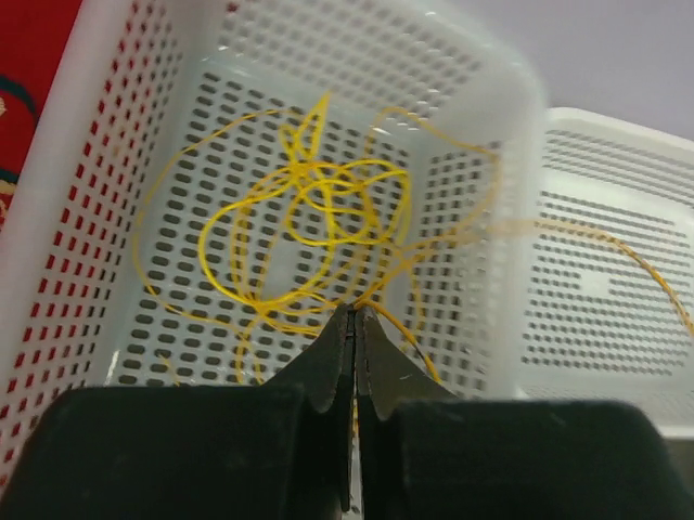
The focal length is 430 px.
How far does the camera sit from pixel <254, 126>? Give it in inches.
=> 11.9 in.
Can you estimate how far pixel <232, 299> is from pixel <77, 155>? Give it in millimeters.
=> 135 mm.
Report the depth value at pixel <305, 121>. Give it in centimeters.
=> 30.8 cm.
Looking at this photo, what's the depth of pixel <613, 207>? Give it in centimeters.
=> 43.1 cm.
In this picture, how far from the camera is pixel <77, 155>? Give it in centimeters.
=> 17.7 cm.
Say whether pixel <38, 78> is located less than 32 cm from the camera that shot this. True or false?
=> True.
